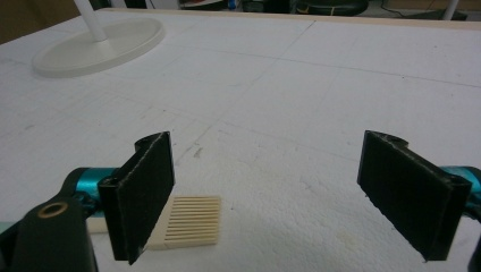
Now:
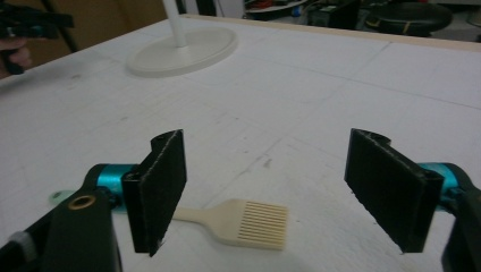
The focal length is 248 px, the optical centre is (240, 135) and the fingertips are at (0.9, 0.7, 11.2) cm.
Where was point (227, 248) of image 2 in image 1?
[154, 254]
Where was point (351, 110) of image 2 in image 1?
[281, 88]
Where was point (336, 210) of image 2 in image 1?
[270, 190]
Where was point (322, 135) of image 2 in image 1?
[254, 116]
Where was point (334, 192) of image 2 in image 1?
[267, 172]
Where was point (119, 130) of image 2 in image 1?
[23, 141]
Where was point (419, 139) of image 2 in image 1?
[345, 108]
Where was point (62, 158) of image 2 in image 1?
out of view
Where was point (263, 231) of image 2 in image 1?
[193, 227]
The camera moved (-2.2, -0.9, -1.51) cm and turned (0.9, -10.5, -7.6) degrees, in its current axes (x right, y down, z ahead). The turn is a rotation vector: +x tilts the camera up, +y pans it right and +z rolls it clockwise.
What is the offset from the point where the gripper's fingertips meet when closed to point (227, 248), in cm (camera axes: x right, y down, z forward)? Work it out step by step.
In image 1: (154, 254)
Lens distortion: small
Without the rotation = (154, 254) rotated by (-0.9, 10.5, 7.6) degrees = (188, 244)
Parallax in x = 188 - 227 = -39 px
Pixels from centre = 188 - 240 = -52 px
Depth = (focal length * move right - pixels from centre * move ahead) / parallax = (248 * (-2.2) - (-52) * (-1.51)) / (-39) = (-545.6 - 78.52) / (-39) = -624.12 / (-39) = 16.0 cm
Right of the camera = (x - centre x) * depth / focal length = (227 - 240) * 16.0 / 248 = -0.8 cm
Down from the camera = (y - centre y) * depth / focal length = (248 - 135) * 16.0 / 248 = 7.3 cm
From the fingertips = (right, down, depth) - fingertips = (-0.8, 7.3, 16.0) - (0.9, 0.7, 11.2) = (-1.7, 6.6, 4.8) cm
Is that point where the fingertips would close? no
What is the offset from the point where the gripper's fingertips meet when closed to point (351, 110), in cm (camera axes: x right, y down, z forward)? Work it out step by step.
In image 1: (281, 88)
Lens distortion: small
Without the rotation = (281, 88) rotated by (-0.9, 10.5, 7.6) degrees = (335, 99)
Parallax in x = 335 - 351 = -16 px
Pixels from centre = 335 - 240 = 95 px
Depth = (focal length * move right - pixels from centre * move ahead) / parallax = (248 * (-2.2) - 95 * (-1.51)) / (-16) = (-545.6 - (-143.45)) / (-16) = -402.15 / (-16) = 25.1 cm
Right of the camera = (x - centre x) * depth / focal length = (351 - 240) * 25.1 / 248 = 11.2 cm
Down from the camera = (y - centre y) * depth / focal length = (110 - 135) * 25.1 / 248 = -2.5 cm
From the fingertips = (right, down, depth) - fingertips = (11.2, -2.5, 25.1) - (0.9, 0.7, 11.2) = (10.3, -3.2, 13.9) cm
Is that point where the fingertips would close? no
